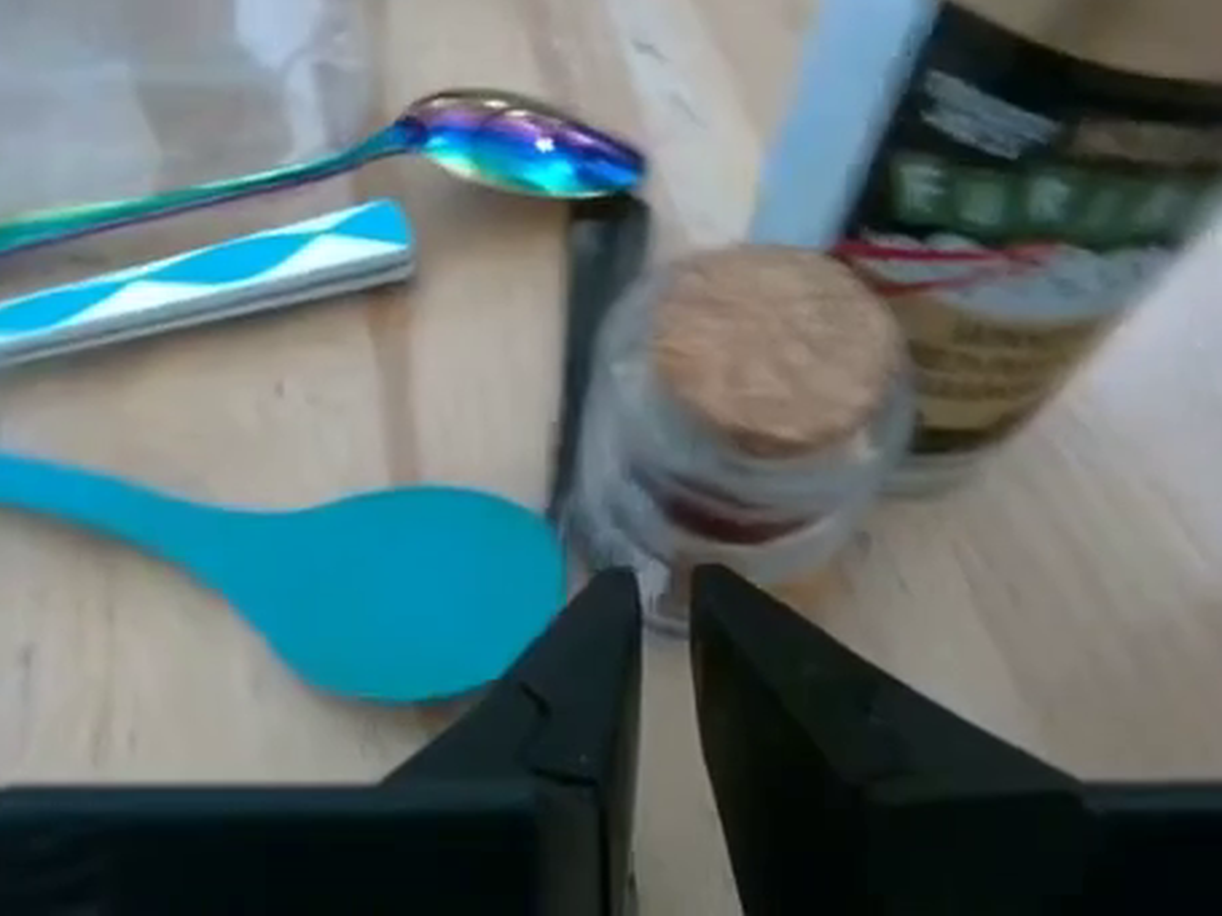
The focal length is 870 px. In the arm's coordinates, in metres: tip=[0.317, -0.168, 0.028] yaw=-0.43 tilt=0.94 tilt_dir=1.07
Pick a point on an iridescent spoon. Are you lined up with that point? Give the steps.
Iridescent spoon: at (517, 143)
Going straight down, the gripper lands at: (619, 678)
Error right in the image: about -0.021 m
Error up in the image: about 0.106 m
Image right, in the arm's axes = (cos(yaw), sin(yaw)) = (cos(-0.43), sin(-0.43)) = (0.909, -0.417)
Image up, in the arm's axes = (-sin(yaw), cos(yaw)) = (0.417, 0.909)
Move = error right * image right + error up * image up = -0.021 * (0.909, -0.417) + 0.106 * (0.417, 0.909) = (0.025, 0.105) m
Goal = tip + move = (0.317, -0.168) + (0.025, 0.105) = (0.342, -0.063) m
Distance to move = sqrt(0.025^2 + 0.105^2) = 0.108 m
Lined up (within 0.02 m)? 0.108 >= 0.02, so no
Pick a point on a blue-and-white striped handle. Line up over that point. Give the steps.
Blue-and-white striped handle: at (114, 283)
Going straight down, the gripper lands at: (619, 678)
Error right in the image: about -0.095 m
Error up in the image: about 0.070 m
Image right, in the arm's axes = (cos(yaw), sin(yaw)) = (cos(-0.43), sin(-0.43)) = (0.909, -0.417)
Image up, in the arm's axes = (-sin(yaw), cos(yaw)) = (0.417, 0.909)
Move = error right * image right + error up * image up = -0.095 * (0.909, -0.417) + 0.070 * (0.417, 0.909) = (-0.057, 0.103) m
Goal = tip + move = (0.317, -0.168) + (-0.057, 0.103) = (0.260, -0.065) m
Distance to move = sqrt((-0.057)^2 + 0.103^2) = 0.118 m
Lined up already (within 0.02 m)? 0.118 >= 0.02, so no
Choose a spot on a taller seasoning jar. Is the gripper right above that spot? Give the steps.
Taller seasoning jar: at (1051, 248)
Going straight down, the gripper lands at: (619, 678)
Error right in the image: about 0.042 m
Error up in the image: about 0.029 m
Image right, in the arm's axes = (cos(yaw), sin(yaw)) = (cos(-0.43), sin(-0.43)) = (0.909, -0.417)
Image up, in the arm's axes = (-sin(yaw), cos(yaw)) = (0.417, 0.909)
Move = error right * image right + error up * image up = 0.042 * (0.909, -0.417) + 0.029 * (0.417, 0.909) = (0.050, 0.009) m
Goal = tip + move = (0.317, -0.168) + (0.050, 0.009) = (0.367, -0.159) m
Distance to move = sqrt(0.050^2 + 0.009^2) = 0.051 m
Lined up (within 0.02 m)? 0.051 >= 0.02, so no
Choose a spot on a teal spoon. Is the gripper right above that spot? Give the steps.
Teal spoon: at (355, 581)
Going straight down, the gripper lands at: (619, 678)
Error right in the image: about -0.042 m
Error up in the image: about 0.012 m
Image right, in the arm's axes = (cos(yaw), sin(yaw)) = (cos(-0.43), sin(-0.43)) = (0.909, -0.417)
Image up, in the arm's axes = (-sin(yaw), cos(yaw)) = (0.417, 0.909)
Move = error right * image right + error up * image up = -0.042 * (0.909, -0.417) + 0.012 * (0.417, 0.909) = (-0.033, 0.028) m
Goal = tip + move = (0.317, -0.168) + (-0.033, 0.028) = (0.284, -0.140) m
Distance to move = sqrt((-0.033)^2 + 0.028^2) = 0.043 m
Lined up (within 0.02 m)? 0.043 >= 0.02, so no
